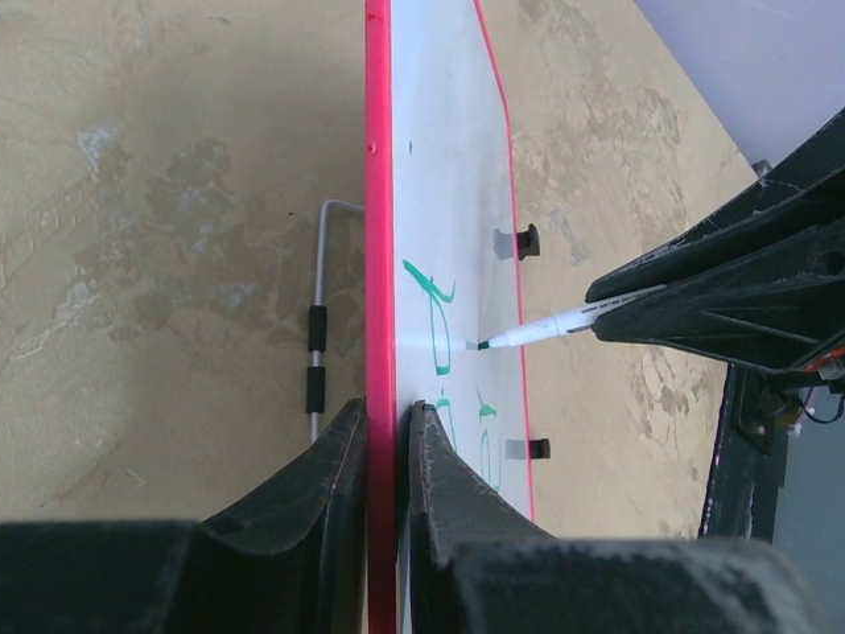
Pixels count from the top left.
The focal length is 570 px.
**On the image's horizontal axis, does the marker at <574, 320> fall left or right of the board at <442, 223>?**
Right

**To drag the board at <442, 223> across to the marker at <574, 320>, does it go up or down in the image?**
Down

